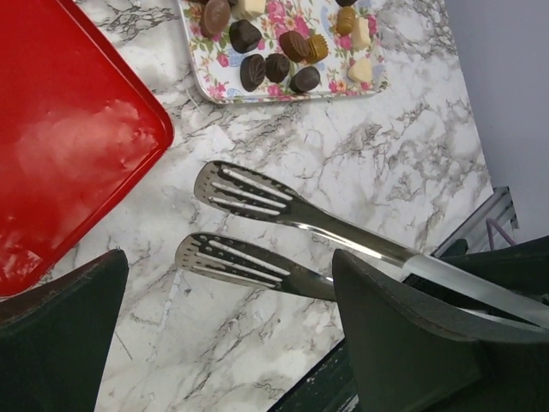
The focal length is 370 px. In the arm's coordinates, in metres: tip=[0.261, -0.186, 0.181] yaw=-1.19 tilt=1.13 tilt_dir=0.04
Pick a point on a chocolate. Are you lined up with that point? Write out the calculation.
Chocolate: pixel (246, 36)
Where the gripper would land if lowered vertically: (110, 262)
Gap right in the picture ≈ 0.110 m
Gap up in the picture ≈ 0.215 m
Picture right, in the arm's axes = (cos(yaw), sin(yaw)) = (cos(-1.19), sin(-1.19)) = (0.372, -0.928)
Picture up, in the arm's axes = (-sin(yaw), cos(yaw)) = (0.928, 0.372)
Move = gap right * picture right + gap up * picture up = 0.110 * (0.372, -0.928) + 0.215 * (0.928, 0.372) = (0.240, -0.022) m
Target = tip + move = (0.261, -0.186) + (0.240, -0.022) = (0.501, -0.208) m
Distance to move = sqrt(0.240^2 + (-0.022)^2) = 0.241 m
Lined up (within 0.02 m)? 0.241 >= 0.02, so no
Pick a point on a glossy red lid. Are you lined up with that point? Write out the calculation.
Glossy red lid: pixel (27, 130)
Where the gripper would land if lowered vertically: (110, 262)
Gap right in the picture ≈ -0.063 m
Gap up in the picture ≈ 0.089 m
Picture right, in the arm's axes = (cos(yaw), sin(yaw)) = (cos(-1.19), sin(-1.19)) = (0.372, -0.928)
Picture up, in the arm's axes = (-sin(yaw), cos(yaw)) = (0.928, 0.372)
Move = gap right * picture right + gap up * picture up = -0.063 * (0.372, -0.928) + 0.089 * (0.928, 0.372) = (0.059, 0.092) m
Target = tip + move = (0.261, -0.186) + (0.059, 0.092) = (0.320, -0.094) m
Distance to move = sqrt(0.059^2 + 0.092^2) = 0.109 m
Lined up (within 0.02 m)? 0.109 >= 0.02, so no
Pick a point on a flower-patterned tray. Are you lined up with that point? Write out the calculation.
Flower-patterned tray: pixel (307, 16)
Where the gripper would land if lowered vertically: (110, 262)
Gap right in the picture ≈ 0.205 m
Gap up in the picture ≈ 0.283 m
Picture right, in the arm's axes = (cos(yaw), sin(yaw)) = (cos(-1.19), sin(-1.19)) = (0.372, -0.928)
Picture up, in the arm's axes = (-sin(yaw), cos(yaw)) = (0.928, 0.372)
Move = gap right * picture right + gap up * picture up = 0.205 * (0.372, -0.928) + 0.283 * (0.928, 0.372) = (0.339, -0.085) m
Target = tip + move = (0.261, -0.186) + (0.339, -0.085) = (0.600, -0.271) m
Distance to move = sqrt(0.339^2 + (-0.085)^2) = 0.349 m
Lined up (within 0.02 m)? 0.349 >= 0.02, so no
